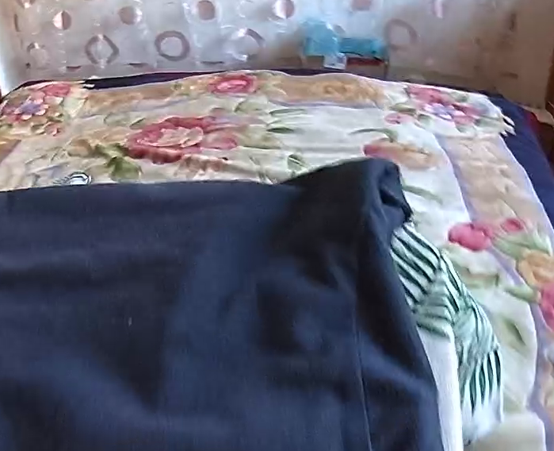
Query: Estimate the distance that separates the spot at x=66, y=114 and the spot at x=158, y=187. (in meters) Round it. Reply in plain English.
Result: The actual distance between the spot at x=66, y=114 and the spot at x=158, y=187 is close to 1.07 meters.
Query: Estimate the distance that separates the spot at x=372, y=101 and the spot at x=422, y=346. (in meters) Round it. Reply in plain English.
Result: The actual distance between the spot at x=372, y=101 and the spot at x=422, y=346 is close to 1.06 meters.
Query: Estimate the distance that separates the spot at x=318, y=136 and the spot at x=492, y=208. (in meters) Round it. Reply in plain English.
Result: The actual distance between the spot at x=318, y=136 and the spot at x=492, y=208 is close to 0.38 meters.
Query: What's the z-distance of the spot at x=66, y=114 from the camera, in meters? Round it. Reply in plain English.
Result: The camera is separated from the spot at x=66, y=114 by 1.20 meters.
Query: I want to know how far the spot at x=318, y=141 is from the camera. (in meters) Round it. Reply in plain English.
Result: From the viewpoint of this photo, the spot at x=318, y=141 is 0.99 meters away.
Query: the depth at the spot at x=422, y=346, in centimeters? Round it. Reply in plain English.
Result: The distance between the lens and the spot at x=422, y=346 is 18 centimeters.
